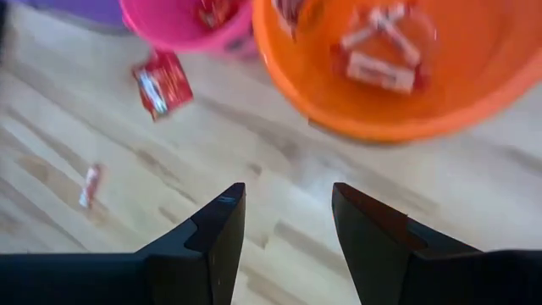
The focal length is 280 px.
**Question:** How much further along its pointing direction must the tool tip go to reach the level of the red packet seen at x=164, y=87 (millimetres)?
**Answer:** 265 mm

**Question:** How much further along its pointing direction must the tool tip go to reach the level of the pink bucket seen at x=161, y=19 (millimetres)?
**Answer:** 195 mm

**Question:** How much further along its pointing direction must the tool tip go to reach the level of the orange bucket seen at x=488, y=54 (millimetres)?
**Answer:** 93 mm

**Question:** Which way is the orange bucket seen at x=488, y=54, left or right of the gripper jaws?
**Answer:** Right

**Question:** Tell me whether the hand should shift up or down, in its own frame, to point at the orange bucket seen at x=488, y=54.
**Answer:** Up

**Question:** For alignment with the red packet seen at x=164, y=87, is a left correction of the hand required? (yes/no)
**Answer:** Yes

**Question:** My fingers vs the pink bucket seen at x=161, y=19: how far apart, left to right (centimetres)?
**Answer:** 11.5 cm left

